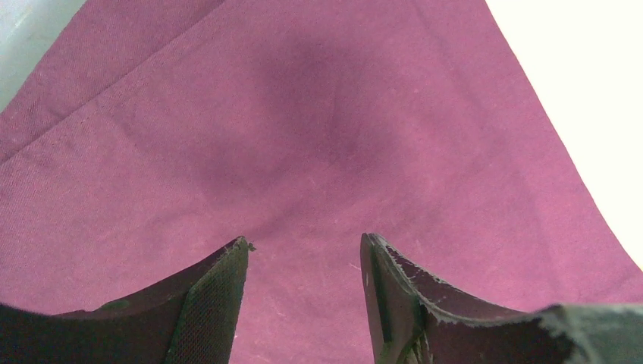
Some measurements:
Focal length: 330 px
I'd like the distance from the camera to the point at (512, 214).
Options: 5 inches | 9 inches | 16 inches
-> 9 inches
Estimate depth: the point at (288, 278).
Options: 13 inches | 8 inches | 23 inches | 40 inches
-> 8 inches
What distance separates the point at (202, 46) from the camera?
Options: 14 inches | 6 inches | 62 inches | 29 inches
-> 6 inches
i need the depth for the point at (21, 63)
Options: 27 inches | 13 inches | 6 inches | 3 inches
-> 6 inches
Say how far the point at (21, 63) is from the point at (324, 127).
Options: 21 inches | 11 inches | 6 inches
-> 6 inches
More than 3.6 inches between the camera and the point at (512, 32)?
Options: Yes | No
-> Yes
